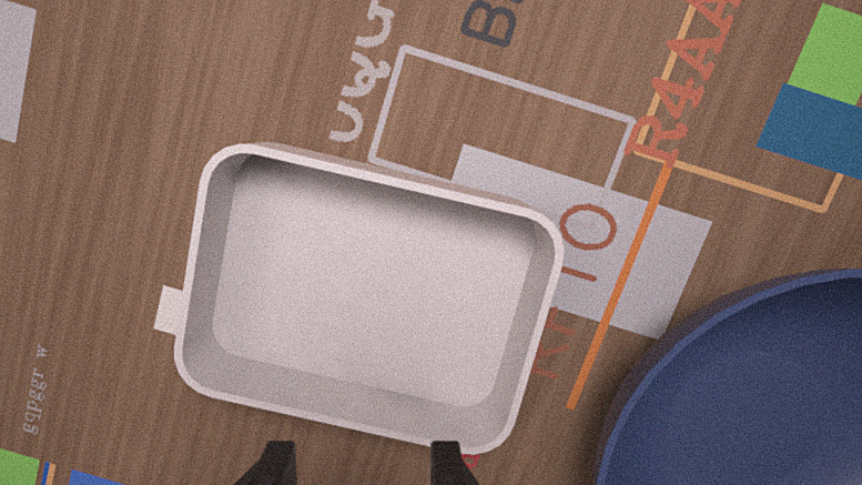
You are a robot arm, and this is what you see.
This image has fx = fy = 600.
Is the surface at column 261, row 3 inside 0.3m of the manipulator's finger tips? yep
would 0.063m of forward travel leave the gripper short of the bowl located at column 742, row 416 yep
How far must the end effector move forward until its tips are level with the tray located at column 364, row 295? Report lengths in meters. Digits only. 0.16
